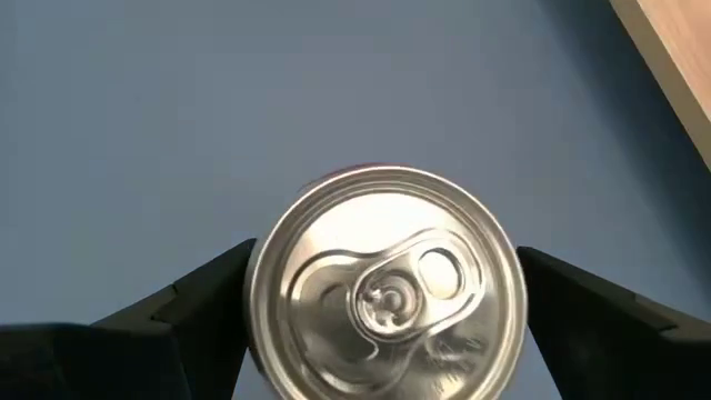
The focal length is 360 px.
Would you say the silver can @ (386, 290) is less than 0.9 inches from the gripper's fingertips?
No.
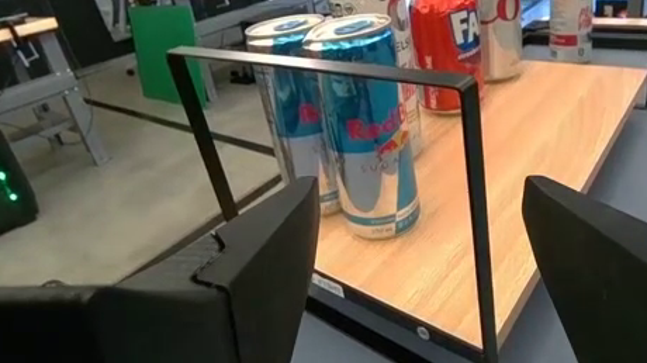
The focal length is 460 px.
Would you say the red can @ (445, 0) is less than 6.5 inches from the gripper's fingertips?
No.
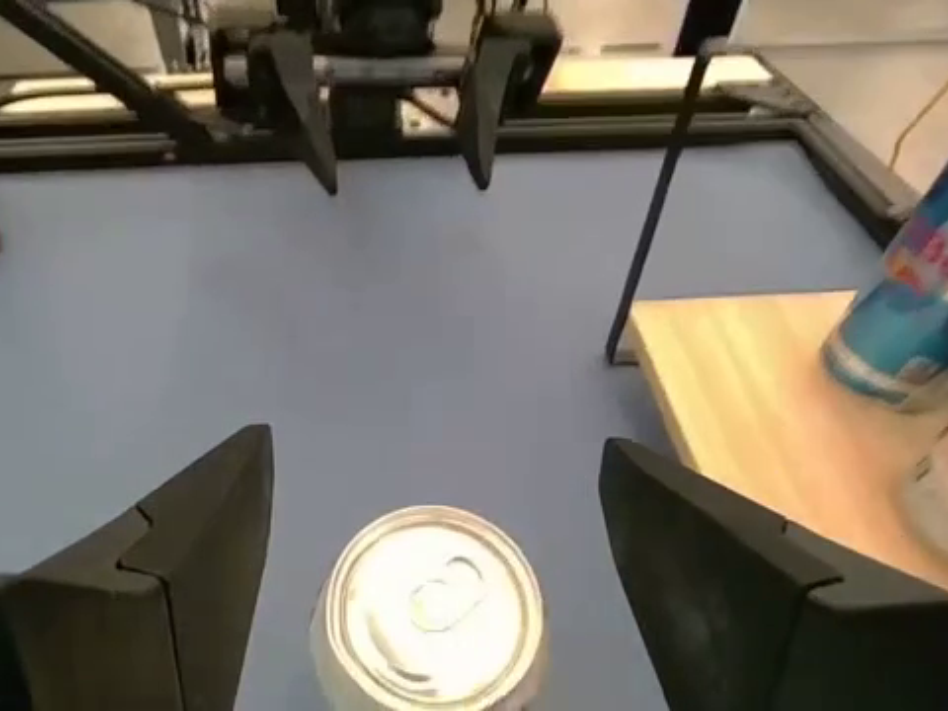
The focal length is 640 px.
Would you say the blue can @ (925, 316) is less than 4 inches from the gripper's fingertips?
No.
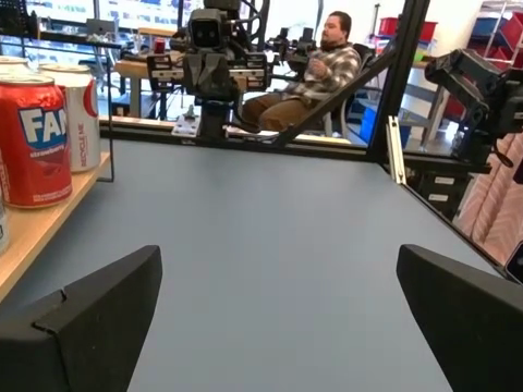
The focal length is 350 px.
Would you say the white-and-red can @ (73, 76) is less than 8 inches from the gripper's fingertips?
No.
